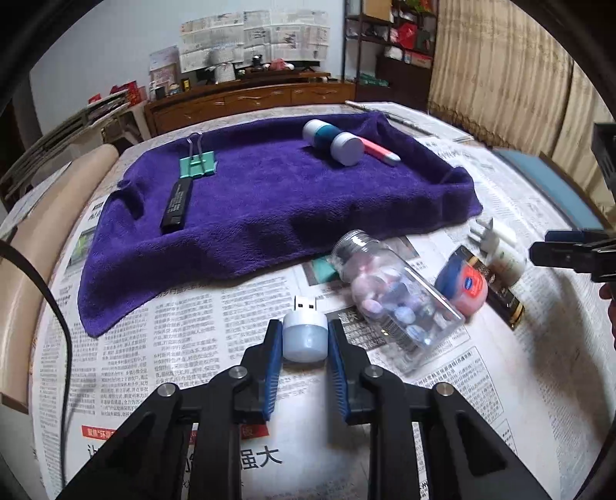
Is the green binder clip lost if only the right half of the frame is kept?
Yes

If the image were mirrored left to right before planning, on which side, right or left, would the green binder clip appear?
Right

